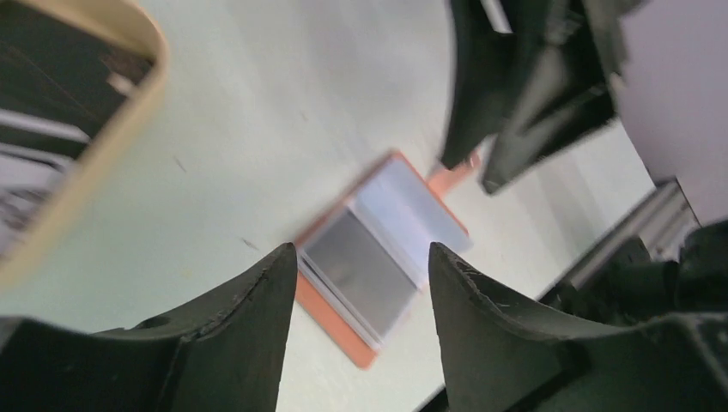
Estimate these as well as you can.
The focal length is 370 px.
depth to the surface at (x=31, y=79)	20.4 centimeters
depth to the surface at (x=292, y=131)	29.7 centimeters
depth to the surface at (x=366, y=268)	28.2 centimeters
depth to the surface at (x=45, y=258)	20.2 centimeters
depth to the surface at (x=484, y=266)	35.5 centimeters
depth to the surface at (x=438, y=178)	35.6 centimeters
